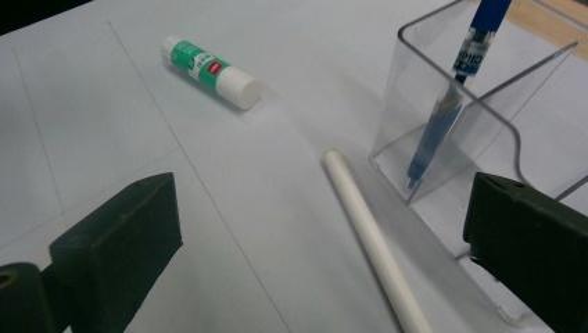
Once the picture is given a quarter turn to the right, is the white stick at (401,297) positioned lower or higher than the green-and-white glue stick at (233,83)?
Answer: lower
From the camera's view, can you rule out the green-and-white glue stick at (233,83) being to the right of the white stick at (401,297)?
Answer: yes
